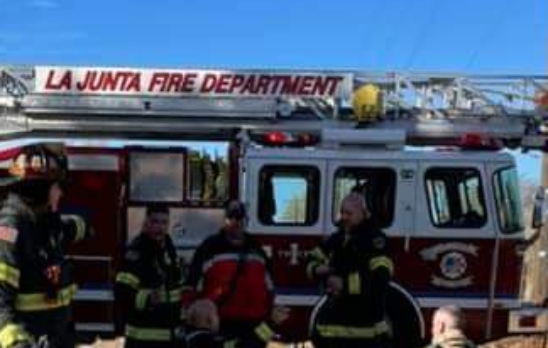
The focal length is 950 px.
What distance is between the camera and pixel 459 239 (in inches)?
374

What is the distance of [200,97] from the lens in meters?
9.67

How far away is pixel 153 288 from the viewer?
630 centimetres

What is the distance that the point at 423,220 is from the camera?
950 cm

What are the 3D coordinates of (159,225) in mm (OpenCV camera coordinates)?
(-779, 351, 6405)

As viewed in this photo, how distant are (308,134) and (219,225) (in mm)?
1281

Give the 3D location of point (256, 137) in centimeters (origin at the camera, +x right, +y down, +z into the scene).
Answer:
(-18, -36, 960)

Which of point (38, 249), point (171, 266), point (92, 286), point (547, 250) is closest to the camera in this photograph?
point (38, 249)

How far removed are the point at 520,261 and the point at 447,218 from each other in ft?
2.75

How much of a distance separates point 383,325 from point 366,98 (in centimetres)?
361

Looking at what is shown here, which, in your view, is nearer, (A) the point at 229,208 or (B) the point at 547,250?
(A) the point at 229,208

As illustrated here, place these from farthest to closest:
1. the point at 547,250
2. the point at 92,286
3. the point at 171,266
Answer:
the point at 547,250 > the point at 92,286 > the point at 171,266

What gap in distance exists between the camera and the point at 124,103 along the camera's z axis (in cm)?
961

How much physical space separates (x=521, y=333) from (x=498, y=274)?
2.12ft

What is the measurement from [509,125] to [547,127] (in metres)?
0.37

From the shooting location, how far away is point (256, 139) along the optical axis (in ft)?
31.5

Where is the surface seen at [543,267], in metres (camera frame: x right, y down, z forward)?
(3.90, 1.37, 13.87)

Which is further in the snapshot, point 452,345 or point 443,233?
point 443,233

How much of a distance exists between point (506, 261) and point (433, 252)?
0.74 metres

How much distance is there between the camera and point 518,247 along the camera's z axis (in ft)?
31.3

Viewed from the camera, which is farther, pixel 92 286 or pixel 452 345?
pixel 92 286

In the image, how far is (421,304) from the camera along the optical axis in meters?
9.40

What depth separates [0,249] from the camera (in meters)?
4.42
